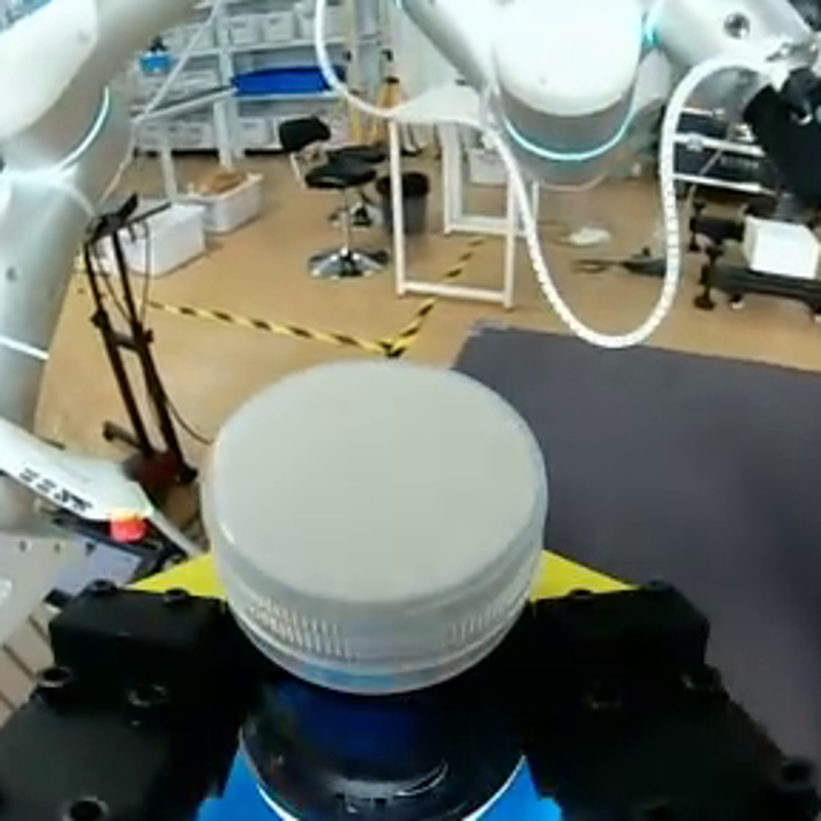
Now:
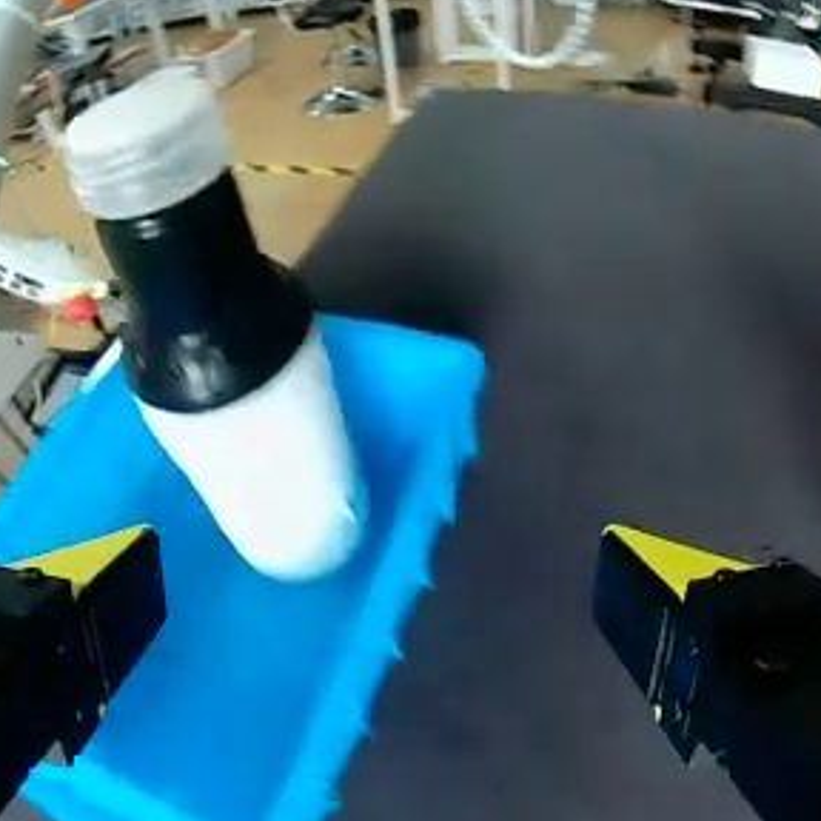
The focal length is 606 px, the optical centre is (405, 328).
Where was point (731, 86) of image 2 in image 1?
[729, 270]
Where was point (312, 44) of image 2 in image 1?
[321, 200]
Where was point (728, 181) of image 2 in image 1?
[761, 445]
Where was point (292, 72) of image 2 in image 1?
[297, 225]
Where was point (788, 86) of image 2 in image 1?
[784, 268]
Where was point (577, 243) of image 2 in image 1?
[630, 524]
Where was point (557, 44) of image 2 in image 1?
[558, 219]
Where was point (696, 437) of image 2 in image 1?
hidden
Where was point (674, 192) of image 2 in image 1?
[714, 462]
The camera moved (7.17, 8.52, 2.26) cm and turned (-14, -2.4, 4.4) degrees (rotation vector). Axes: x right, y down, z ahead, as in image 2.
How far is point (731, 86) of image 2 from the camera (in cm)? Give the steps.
Same point in image 1: (729, 270)
Lens distortion: too large to triangulate
Estimated depth ≈ 194.6 cm
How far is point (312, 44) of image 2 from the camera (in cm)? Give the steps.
Same point in image 1: (321, 200)
Lens distortion: too large to triangulate
Estimated depth ≈ 309.8 cm
